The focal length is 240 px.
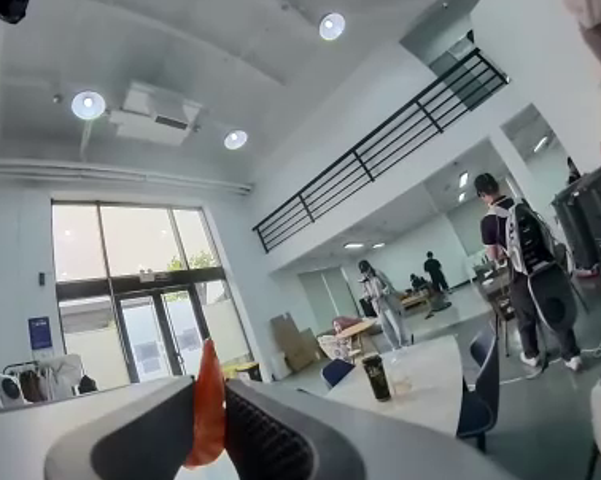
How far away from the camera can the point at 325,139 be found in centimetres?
506.4

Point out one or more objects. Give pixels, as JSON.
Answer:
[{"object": "orange shrimp", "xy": [205, 410]}]

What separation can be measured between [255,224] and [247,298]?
6.536 ft

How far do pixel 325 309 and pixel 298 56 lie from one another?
620.6cm

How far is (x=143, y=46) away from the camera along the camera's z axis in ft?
9.016

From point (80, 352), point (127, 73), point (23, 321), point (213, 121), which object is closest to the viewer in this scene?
point (23, 321)

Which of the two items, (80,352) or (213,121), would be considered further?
(213,121)

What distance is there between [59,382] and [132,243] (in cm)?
269.0

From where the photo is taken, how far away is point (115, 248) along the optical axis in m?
3.325

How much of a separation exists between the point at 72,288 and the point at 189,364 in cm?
240.4

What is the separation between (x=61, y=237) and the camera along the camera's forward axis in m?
2.616

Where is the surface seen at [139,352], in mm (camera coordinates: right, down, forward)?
(-2450, 1794, 2932)

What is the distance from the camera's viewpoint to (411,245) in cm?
710.0

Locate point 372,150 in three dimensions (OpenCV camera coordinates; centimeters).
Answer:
(138.1, -164.1, 456.6)

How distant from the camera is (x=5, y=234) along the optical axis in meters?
1.743

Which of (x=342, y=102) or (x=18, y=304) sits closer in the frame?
(x=18, y=304)

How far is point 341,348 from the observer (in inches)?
106.33

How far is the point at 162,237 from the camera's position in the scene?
421.0cm
